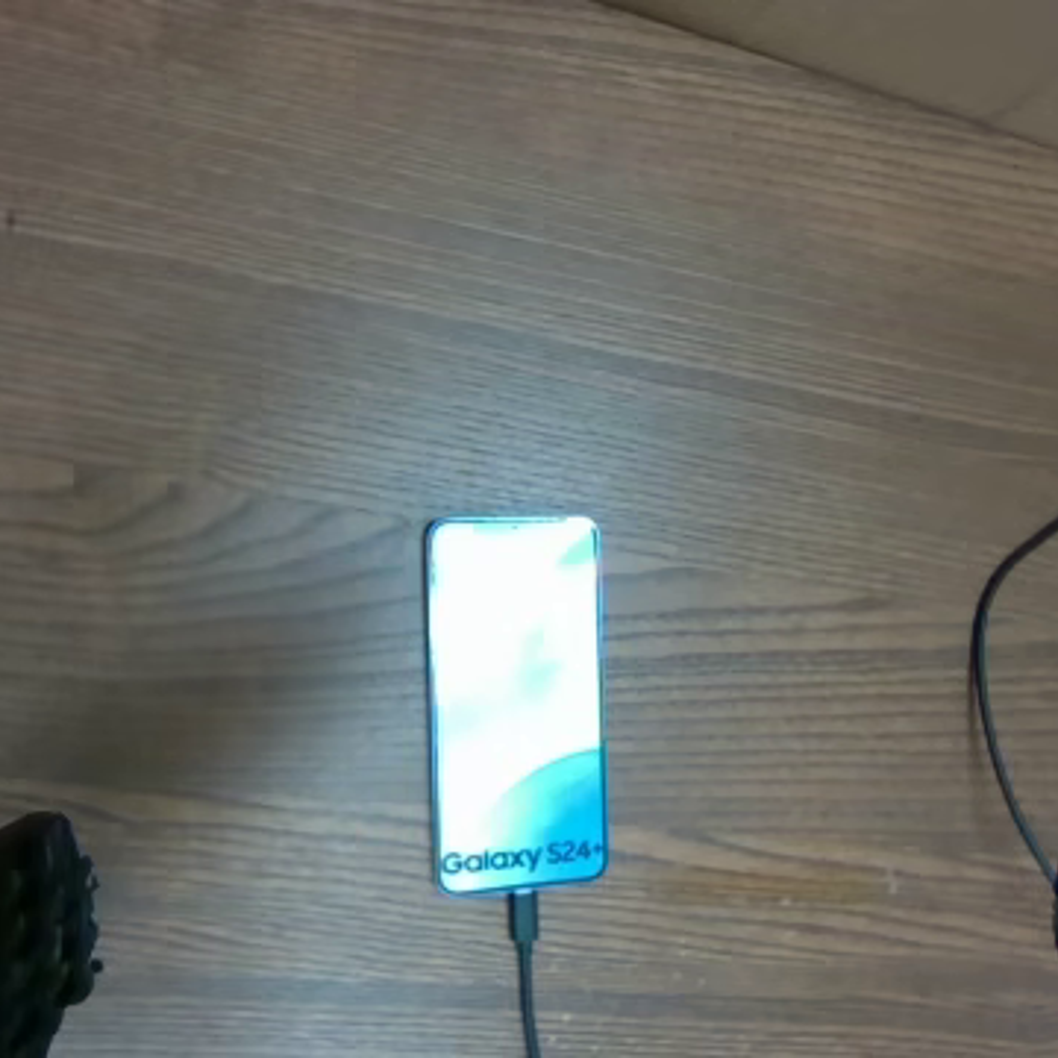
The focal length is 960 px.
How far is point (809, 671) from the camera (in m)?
0.46
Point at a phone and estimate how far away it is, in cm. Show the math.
Location: (515, 568)
Edge pixels: (512, 520), (521, 890)
Size in the image = sqrt((521 - 512)^2 + (890 - 520)^2) = 370 px
Actual size ≈ 15.7 cm
Depth = focal length * actual size / size in the image = 960 * 15.7 / 370 = 40.7 cm
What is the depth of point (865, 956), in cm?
45.7
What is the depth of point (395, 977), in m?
0.40
